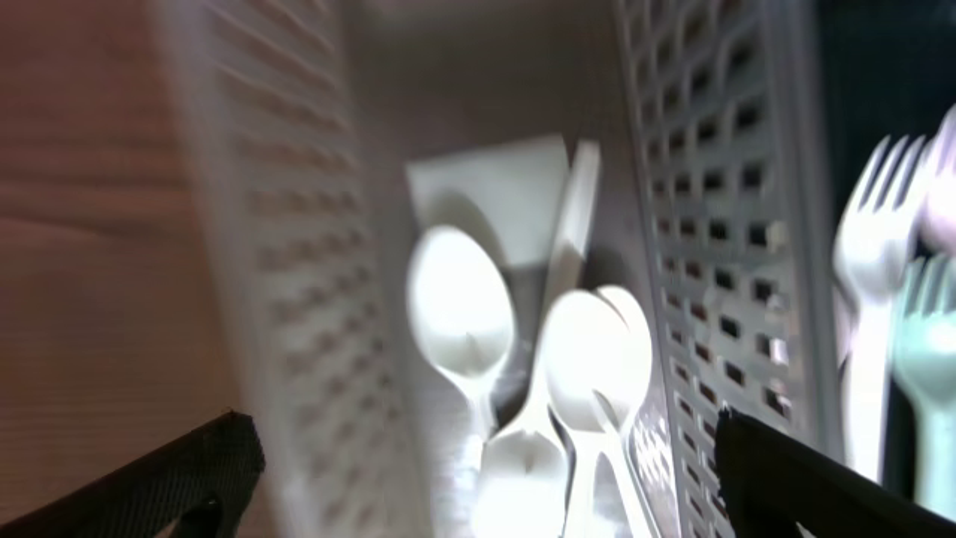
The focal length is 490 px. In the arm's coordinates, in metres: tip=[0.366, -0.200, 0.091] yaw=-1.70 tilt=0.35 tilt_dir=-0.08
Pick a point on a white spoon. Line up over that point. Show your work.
White spoon: pixel (459, 301)
Spot straight below the gripper: (483, 327)
Gap right in the picture ≈ -0.010 m
Gap up in the picture ≈ 0.010 m
Picture right, in the arm's axes = (cos(yaw), sin(yaw)) = (cos(-1.70), sin(-1.70)) = (-0.129, -0.992)
Picture up, in the arm's axes = (-sin(yaw), cos(yaw)) = (0.992, -0.129)
Move = gap right * picture right + gap up * picture up = -0.010 * (-0.129, -0.992) + 0.010 * (0.992, -0.129) = (0.011, 0.009) m
New position = tip + move = (0.366, -0.200) + (0.011, 0.009) = (0.377, -0.191) m
Distance to move = sqrt(0.011^2 + 0.009^2) = 0.014 m
Lined up before moving (within 0.02 m)? 0.014 < 0.02, so yes
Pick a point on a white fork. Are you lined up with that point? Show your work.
White fork: pixel (874, 245)
Spot straight below the gripper: (483, 327)
Gap right in the picture ≈ 0.143 m
Gap up in the picture ≈ 0.034 m
Picture right, in the arm's axes = (cos(yaw), sin(yaw)) = (cos(-1.70), sin(-1.70)) = (-0.129, -0.992)
Picture up, in the arm's axes = (-sin(yaw), cos(yaw)) = (0.992, -0.129)
Move = gap right * picture right + gap up * picture up = 0.143 * (-0.129, -0.992) + 0.034 * (0.992, -0.129) = (0.015, -0.146) m
New position = tip + move = (0.366, -0.200) + (0.015, -0.146) = (0.381, -0.346) m
Distance to move = sqrt(0.015^2 + (-0.146)^2) = 0.147 m
Lined up (within 0.02 m)? 0.147 >= 0.02, so no
